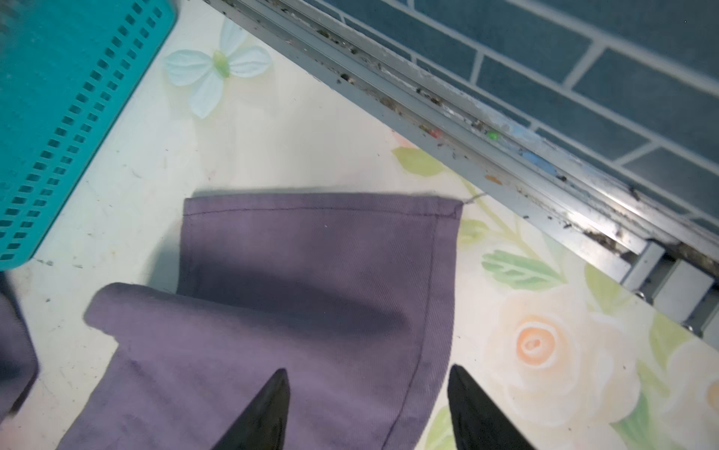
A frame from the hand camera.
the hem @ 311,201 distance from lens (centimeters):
20
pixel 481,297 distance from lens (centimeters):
17
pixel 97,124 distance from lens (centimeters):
23
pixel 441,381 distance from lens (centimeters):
16
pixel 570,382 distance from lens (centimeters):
15
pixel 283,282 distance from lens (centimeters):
19
